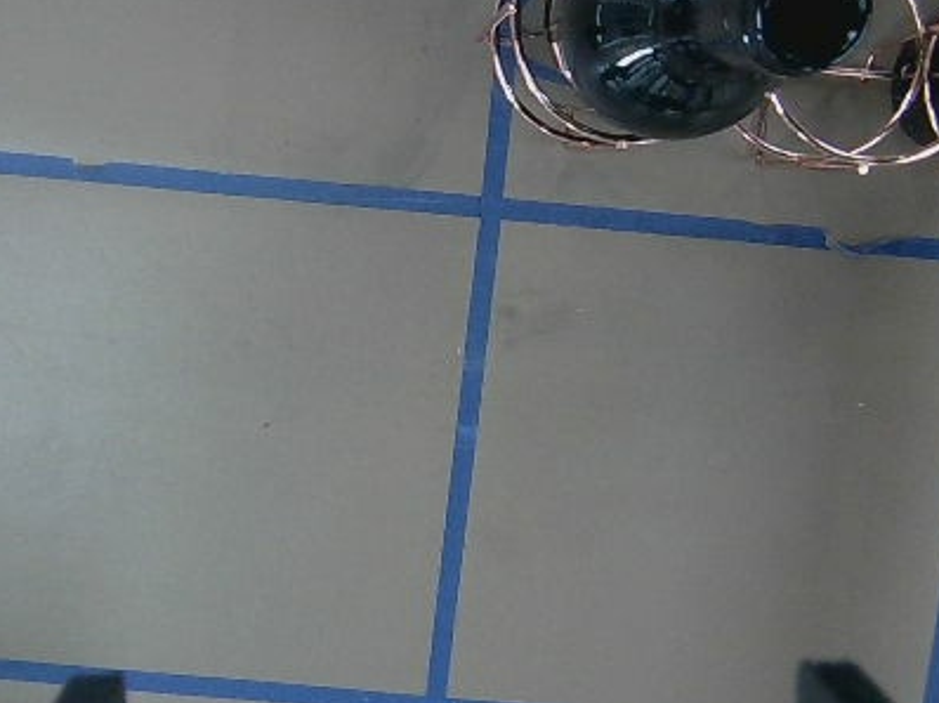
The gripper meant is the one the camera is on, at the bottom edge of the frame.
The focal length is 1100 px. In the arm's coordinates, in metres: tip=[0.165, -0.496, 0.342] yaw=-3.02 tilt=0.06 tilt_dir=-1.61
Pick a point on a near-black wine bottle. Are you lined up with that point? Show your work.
Near-black wine bottle: at (680, 15)
Where the gripper would land: (394, 375)
Gap right in the image: about 0.074 m
Gap up in the image: about 0.123 m
Image right, in the arm's axes = (cos(yaw), sin(yaw)) = (cos(-3.02), sin(-3.02)) = (-0.993, -0.121)
Image up, in the arm's axes = (-sin(yaw), cos(yaw)) = (0.121, -0.993)
Move = gap right * image right + gap up * image up = 0.074 * (-0.993, -0.121) + 0.123 * (0.121, -0.993) = (-0.059, -0.131) m
Target = tip + move = (0.165, -0.496) + (-0.059, -0.131) = (0.106, -0.627) m
Distance to move = sqrt((-0.059)^2 + (-0.131)^2) = 0.144 m
Lined up (within 0.02 m)? 0.144 >= 0.02, so no
